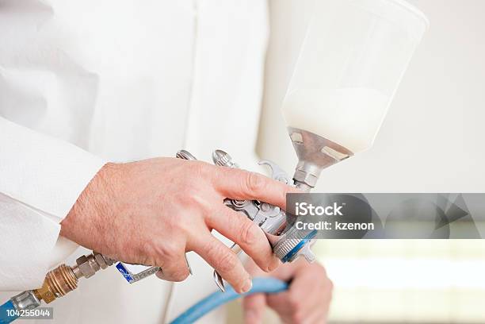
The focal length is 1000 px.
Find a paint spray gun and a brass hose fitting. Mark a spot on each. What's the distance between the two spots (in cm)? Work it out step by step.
Paint spray gun: pixel (267, 212), depth ~ 77.9 cm
Brass hose fitting: pixel (70, 276), depth ~ 80.1 cm
Offset in the image plane ~ 16.5 cm
Depth offset = 80.1 - 77.9 = 2.2 cm
Distance = sqrt(offset in the image plane**2 + depth offset**2) = sqrt(16.5**2 + 2.2**2) = 16.6 cm
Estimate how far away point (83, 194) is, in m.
0.78
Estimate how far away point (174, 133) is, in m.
1.01
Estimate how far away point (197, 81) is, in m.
1.02
